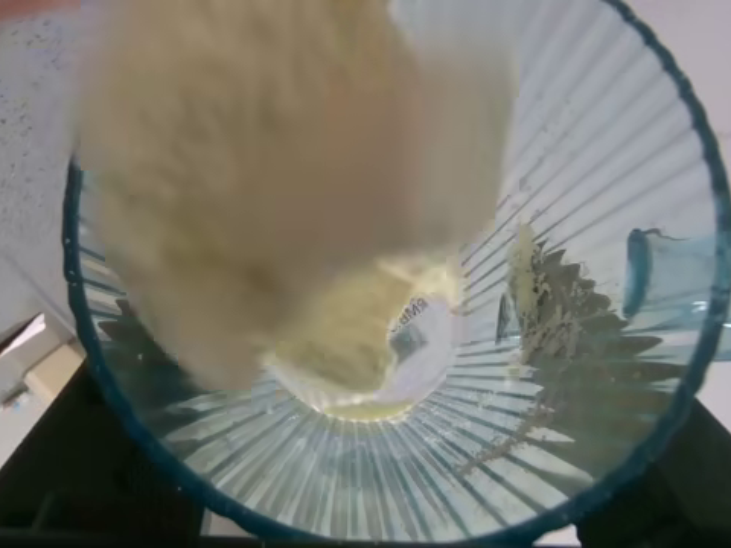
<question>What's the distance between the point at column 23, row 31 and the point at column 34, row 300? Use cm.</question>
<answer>50.7 centimetres</answer>
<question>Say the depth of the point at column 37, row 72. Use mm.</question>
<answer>230 millimetres</answer>
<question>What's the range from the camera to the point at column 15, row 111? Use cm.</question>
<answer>24.3 centimetres</answer>
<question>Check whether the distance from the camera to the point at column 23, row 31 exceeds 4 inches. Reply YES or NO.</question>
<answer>YES</answer>
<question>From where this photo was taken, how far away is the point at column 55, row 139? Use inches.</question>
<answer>11.8 inches</answer>
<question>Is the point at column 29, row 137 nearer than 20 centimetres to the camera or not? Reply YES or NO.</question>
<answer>NO</answer>
